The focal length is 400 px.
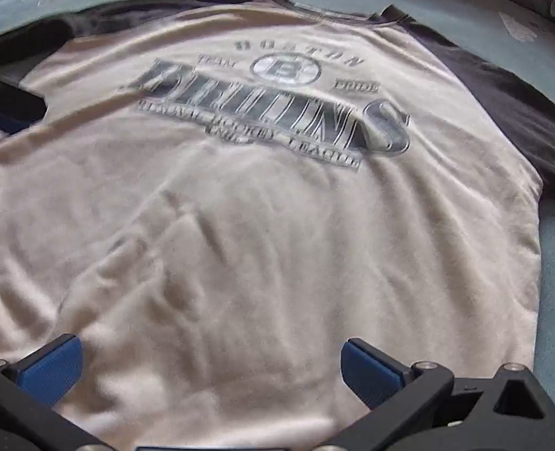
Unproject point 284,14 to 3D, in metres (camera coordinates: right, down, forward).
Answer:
(0.016, -0.239, 0.410)

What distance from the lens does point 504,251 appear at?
0.22m

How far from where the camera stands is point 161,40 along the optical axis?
367 millimetres

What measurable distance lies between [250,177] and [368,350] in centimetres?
14.3

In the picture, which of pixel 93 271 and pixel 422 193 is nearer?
pixel 93 271

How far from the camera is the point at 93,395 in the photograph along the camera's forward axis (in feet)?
0.50

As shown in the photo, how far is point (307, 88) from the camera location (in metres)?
0.32

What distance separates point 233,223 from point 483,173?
183 millimetres

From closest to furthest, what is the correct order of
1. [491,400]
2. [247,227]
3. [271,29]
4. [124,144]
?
[491,400] < [247,227] < [124,144] < [271,29]

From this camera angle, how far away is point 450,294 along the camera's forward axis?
0.20 m

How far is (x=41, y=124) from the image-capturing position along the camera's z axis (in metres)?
0.26

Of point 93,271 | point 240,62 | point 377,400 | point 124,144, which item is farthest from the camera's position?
point 240,62

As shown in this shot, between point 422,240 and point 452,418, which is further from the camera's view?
point 422,240

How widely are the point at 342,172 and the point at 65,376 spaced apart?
19.8 cm

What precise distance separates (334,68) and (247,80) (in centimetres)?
8.0

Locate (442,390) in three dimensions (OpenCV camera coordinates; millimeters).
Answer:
(39, 36, 80)

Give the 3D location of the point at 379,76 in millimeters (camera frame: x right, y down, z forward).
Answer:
(92, -129, 325)

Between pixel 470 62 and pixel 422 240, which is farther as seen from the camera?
pixel 470 62

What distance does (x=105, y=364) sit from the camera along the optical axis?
0.16m

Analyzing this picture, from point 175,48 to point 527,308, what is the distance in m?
0.37

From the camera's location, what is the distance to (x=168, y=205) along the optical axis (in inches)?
8.70

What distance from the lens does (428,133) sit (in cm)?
28.4

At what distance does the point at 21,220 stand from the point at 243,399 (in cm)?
17.3
